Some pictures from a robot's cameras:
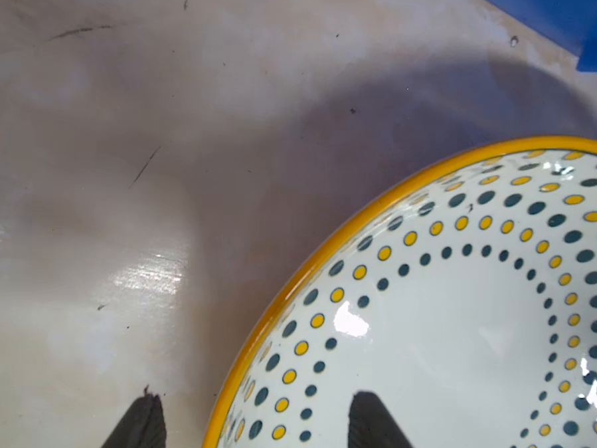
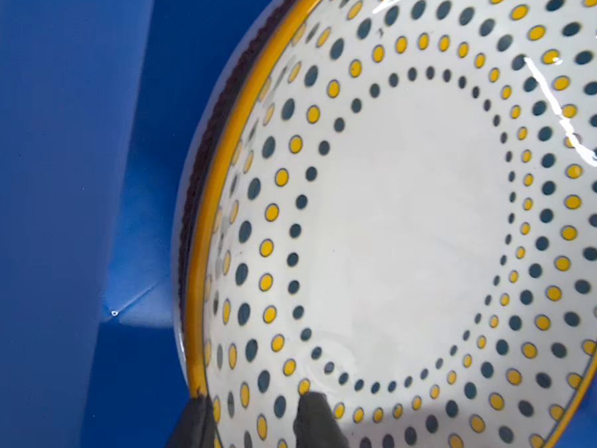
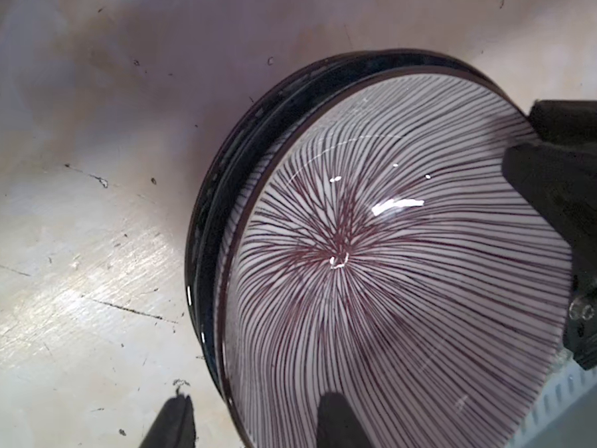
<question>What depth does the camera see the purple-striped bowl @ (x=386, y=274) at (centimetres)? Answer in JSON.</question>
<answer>{"estimate_cm": 17.4}</answer>
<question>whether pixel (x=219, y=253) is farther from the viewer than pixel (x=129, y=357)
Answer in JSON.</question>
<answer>{"estimate": false}</answer>
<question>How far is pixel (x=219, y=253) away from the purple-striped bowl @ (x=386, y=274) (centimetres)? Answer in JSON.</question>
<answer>{"estimate_cm": 8.1}</answer>
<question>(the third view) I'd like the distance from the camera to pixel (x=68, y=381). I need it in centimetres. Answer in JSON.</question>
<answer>{"estimate_cm": 18.0}</answer>
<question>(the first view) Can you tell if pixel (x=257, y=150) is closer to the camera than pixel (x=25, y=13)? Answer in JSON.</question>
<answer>{"estimate": false}</answer>
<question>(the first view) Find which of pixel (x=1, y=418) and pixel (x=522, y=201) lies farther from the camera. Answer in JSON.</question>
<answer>{"estimate": "pixel (x=522, y=201)"}</answer>
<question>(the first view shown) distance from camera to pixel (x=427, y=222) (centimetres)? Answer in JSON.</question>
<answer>{"estimate_cm": 16.6}</answer>
